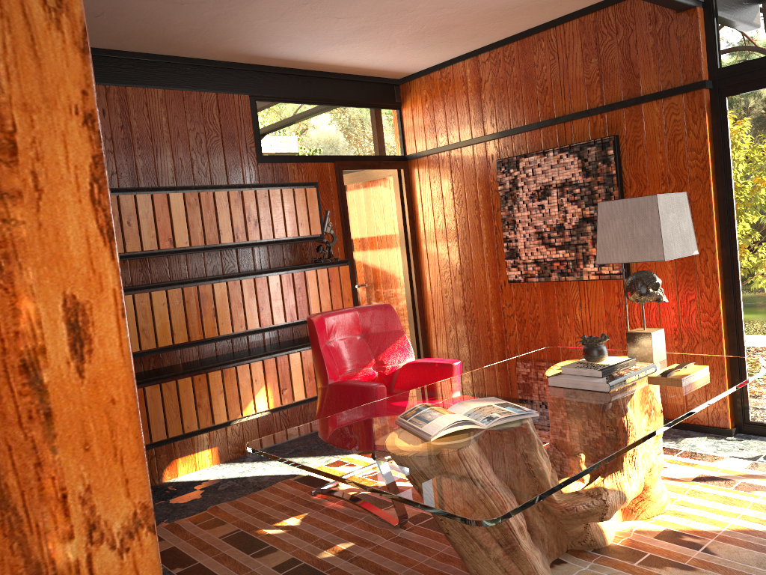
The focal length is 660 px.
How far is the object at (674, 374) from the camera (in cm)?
260.2
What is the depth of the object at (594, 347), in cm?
275.9
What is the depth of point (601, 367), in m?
2.73
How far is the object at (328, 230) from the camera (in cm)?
459.7
